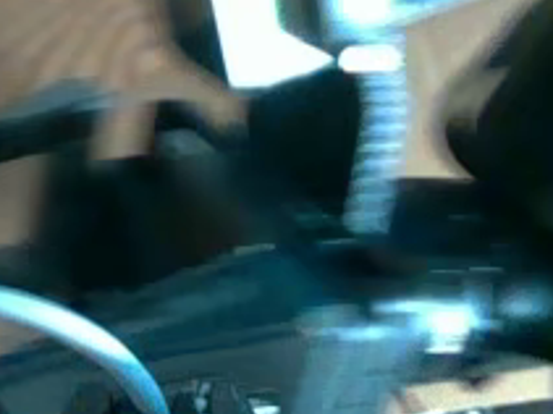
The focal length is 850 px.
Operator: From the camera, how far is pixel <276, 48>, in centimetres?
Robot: 17.0 centimetres.
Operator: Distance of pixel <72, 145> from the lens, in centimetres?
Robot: Pixel <72, 145> sits about 21.0 centimetres away.
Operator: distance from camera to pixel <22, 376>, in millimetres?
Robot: About 129 millimetres from the camera.
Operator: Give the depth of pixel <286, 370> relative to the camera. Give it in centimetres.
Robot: 14.4 centimetres from the camera.
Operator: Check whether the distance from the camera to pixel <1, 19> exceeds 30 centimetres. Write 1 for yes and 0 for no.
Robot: 1
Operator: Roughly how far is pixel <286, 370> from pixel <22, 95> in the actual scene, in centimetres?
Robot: It's about 41.4 centimetres.
